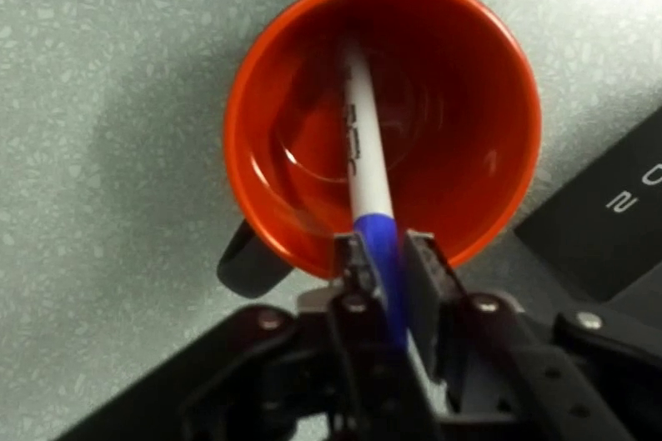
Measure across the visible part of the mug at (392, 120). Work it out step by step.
Actual span ≈ 8.4 cm
Opposite edges: (223, 137), (540, 107)
Span in the image = √((540 − 223)² + (137 − 107)²) = 318 px
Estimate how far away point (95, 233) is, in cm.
27.3
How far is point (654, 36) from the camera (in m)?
0.242
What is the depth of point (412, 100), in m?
0.232
